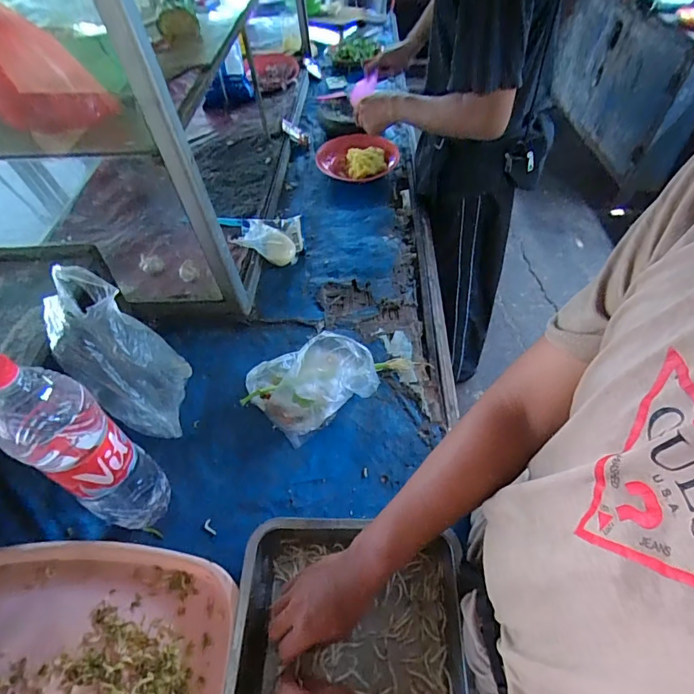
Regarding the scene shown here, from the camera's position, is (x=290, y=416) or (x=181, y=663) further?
(x=290, y=416)

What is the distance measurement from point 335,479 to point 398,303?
14.46 inches

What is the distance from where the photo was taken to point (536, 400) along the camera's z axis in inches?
15.90

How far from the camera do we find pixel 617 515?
24.4 cm

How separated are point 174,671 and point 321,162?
1021 millimetres

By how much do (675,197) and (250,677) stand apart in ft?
1.922

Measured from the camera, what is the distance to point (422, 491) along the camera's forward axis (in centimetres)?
44.1

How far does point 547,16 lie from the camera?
32.49 inches

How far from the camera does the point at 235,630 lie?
47.7 cm

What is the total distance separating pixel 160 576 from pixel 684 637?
541mm

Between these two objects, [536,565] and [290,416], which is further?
[290,416]

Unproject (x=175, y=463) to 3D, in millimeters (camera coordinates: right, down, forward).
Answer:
(-250, 171, 640)

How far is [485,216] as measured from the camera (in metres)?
1.163

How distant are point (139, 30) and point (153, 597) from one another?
64.7 cm

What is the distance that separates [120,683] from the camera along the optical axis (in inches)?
18.12

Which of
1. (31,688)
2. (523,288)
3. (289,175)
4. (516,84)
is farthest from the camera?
(523,288)

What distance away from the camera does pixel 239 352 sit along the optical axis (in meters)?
0.777

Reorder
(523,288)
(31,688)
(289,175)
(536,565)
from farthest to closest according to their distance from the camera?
(523,288)
(289,175)
(31,688)
(536,565)

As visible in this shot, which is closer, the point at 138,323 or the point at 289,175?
the point at 138,323

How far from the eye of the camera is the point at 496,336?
5.846ft

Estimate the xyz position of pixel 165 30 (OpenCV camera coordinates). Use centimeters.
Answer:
(-29.6, -51.7, 74.1)

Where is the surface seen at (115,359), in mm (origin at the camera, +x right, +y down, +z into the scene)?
(-310, 18, 593)
